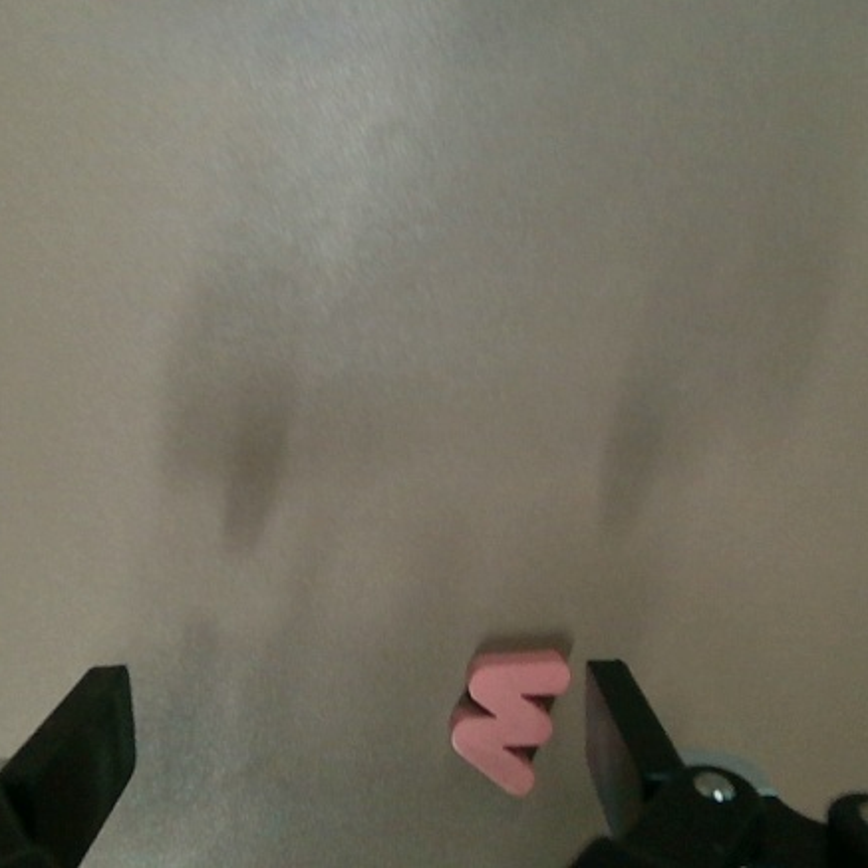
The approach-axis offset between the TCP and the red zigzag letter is 1 inch.
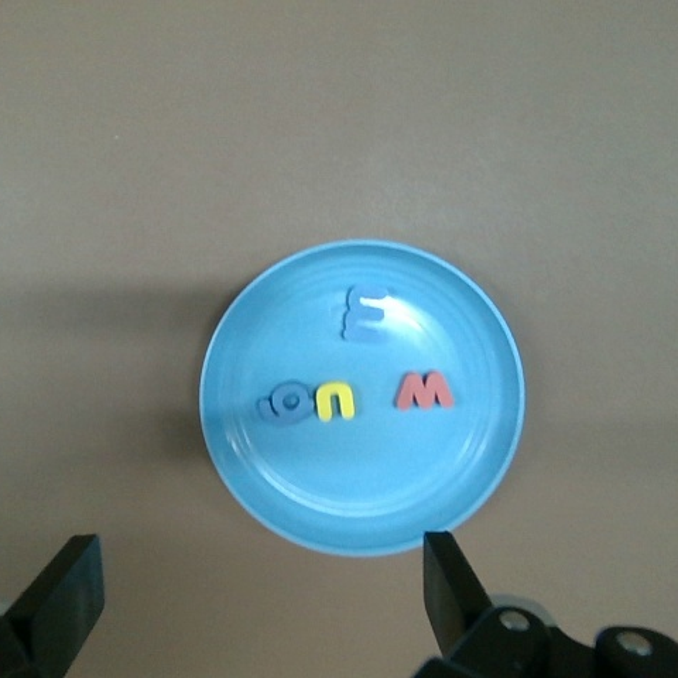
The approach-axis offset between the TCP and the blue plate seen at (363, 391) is 7 inches.
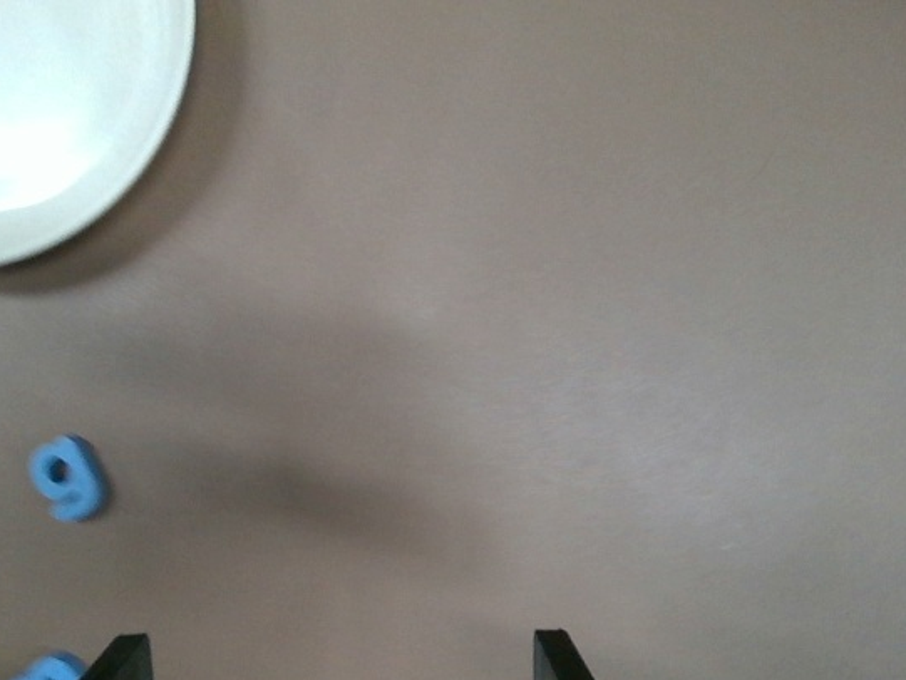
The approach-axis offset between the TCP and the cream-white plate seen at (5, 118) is 5 inches.
